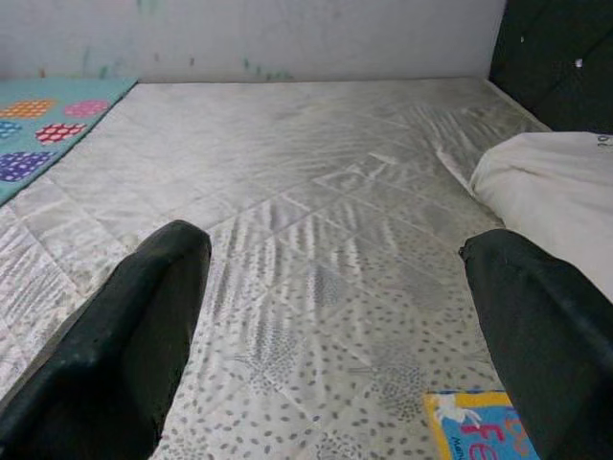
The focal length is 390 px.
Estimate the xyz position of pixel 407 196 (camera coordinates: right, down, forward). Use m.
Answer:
(0.200, -0.058, 0.787)

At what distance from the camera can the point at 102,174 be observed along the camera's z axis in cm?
86.8

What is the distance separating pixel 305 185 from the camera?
32.29 inches

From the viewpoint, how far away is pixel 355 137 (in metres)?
1.000

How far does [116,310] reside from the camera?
6.2cm

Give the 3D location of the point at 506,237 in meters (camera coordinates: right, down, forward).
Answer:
(0.045, 0.003, 0.090)

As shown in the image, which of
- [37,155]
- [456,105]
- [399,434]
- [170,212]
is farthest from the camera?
[456,105]

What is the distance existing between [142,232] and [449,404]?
0.559 m

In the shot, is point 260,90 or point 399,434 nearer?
point 399,434

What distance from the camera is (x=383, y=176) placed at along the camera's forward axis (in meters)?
0.850

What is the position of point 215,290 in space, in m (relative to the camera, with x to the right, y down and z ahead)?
(-0.138, 0.098, 0.585)

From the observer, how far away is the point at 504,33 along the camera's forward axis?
48.10 inches

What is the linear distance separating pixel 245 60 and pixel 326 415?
3.978 ft

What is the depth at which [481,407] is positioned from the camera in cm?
44.1

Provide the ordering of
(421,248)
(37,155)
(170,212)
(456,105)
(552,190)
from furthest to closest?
(456,105)
(37,155)
(170,212)
(421,248)
(552,190)

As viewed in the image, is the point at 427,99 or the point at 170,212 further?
the point at 427,99

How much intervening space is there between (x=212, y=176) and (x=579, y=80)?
88.1 cm

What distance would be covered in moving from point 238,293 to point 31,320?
28.9cm

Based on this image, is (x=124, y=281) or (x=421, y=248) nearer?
(x=124, y=281)

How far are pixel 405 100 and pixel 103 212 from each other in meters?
0.900

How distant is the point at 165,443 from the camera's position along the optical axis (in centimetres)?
41.4

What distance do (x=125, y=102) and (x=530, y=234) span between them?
1.170 meters

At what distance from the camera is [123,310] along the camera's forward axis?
62mm
